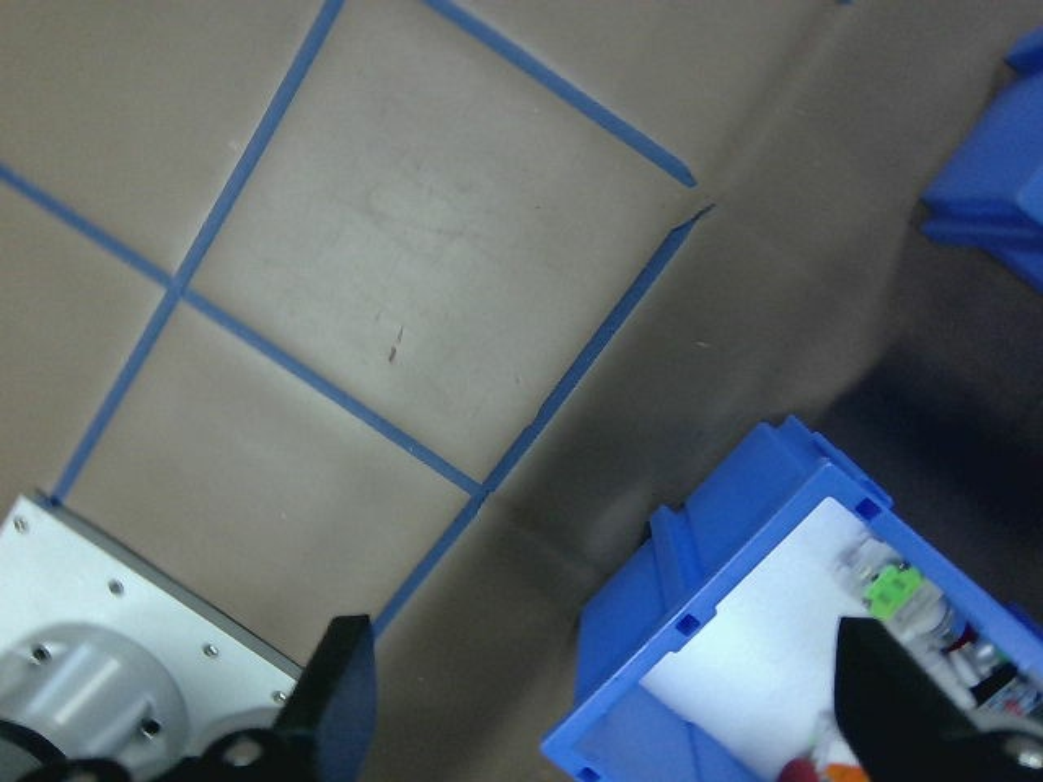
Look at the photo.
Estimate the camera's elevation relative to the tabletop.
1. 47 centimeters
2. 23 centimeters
1
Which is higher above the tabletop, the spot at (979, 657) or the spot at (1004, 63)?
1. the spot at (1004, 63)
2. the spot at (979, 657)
2
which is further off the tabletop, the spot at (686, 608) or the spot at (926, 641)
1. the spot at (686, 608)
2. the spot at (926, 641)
1
